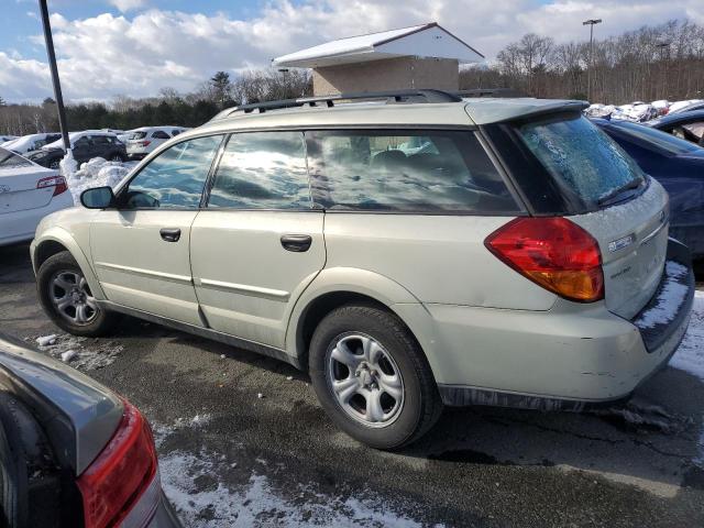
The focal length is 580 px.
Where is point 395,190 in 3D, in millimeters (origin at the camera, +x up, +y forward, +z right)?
(357, 2842, 212)

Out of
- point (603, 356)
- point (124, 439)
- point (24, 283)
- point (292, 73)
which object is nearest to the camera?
point (124, 439)

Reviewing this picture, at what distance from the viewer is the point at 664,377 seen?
3.56 metres

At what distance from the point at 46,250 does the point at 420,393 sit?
371 cm

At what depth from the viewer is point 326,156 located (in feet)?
10.2

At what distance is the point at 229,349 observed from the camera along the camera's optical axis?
4484 millimetres

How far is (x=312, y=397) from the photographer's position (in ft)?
12.0

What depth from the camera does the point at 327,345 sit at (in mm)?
3057

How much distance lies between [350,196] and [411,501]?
58.6 inches

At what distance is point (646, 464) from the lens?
2783mm

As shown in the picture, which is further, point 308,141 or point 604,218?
point 308,141

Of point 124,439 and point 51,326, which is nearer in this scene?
point 124,439

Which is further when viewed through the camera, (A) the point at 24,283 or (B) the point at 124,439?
(A) the point at 24,283

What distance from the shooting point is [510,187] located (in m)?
2.51

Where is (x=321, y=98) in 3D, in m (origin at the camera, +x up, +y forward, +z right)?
(1.01, 3.55, -0.18)

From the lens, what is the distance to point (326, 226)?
9.70ft

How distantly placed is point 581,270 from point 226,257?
1972 millimetres

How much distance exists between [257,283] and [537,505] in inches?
70.9

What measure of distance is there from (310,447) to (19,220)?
225 inches

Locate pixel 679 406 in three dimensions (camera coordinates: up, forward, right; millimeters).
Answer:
(-795, 3248, 1826)

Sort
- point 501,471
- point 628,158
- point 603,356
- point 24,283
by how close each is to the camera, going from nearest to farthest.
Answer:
point 603,356 → point 501,471 → point 628,158 → point 24,283

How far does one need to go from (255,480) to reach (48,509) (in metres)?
1.68

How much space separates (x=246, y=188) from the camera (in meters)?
3.43
